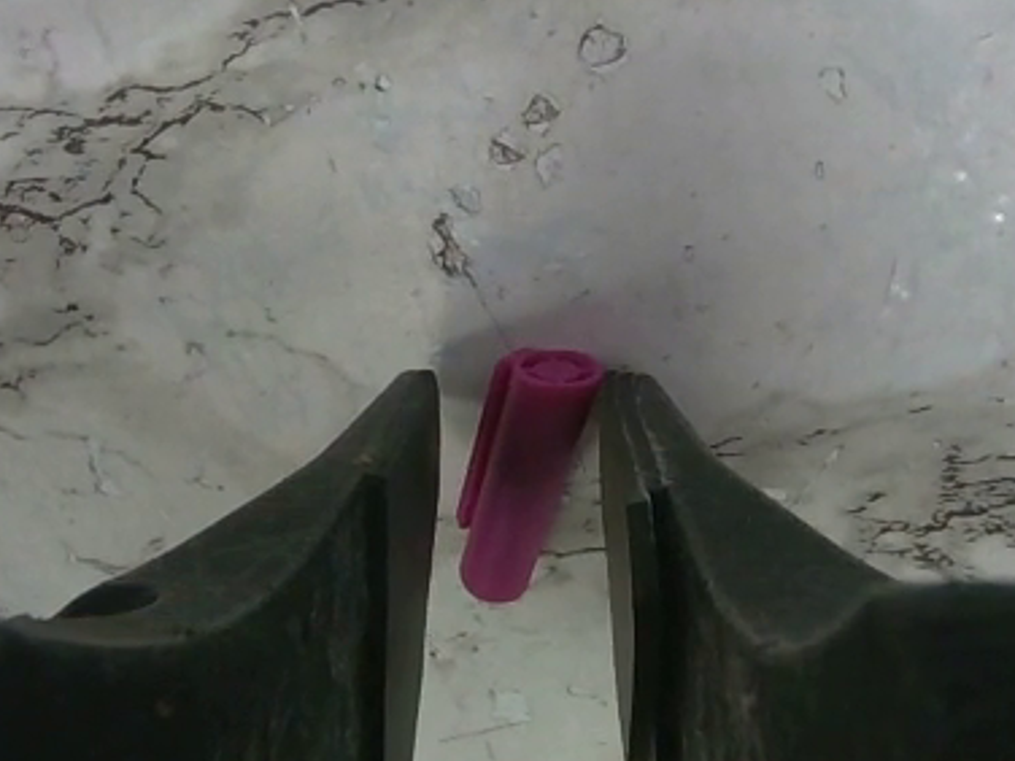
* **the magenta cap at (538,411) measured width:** 1.4 centimeters.
